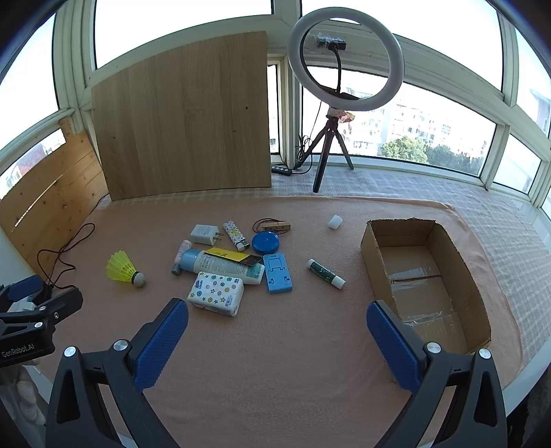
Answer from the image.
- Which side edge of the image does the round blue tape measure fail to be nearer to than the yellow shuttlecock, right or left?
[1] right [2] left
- [2]
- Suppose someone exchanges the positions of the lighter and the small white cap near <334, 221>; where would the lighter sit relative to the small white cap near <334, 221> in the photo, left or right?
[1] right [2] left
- [1]
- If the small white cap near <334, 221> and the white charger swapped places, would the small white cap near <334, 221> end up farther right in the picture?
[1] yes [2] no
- [2]
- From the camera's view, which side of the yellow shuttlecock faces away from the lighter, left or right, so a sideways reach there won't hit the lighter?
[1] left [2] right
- [1]
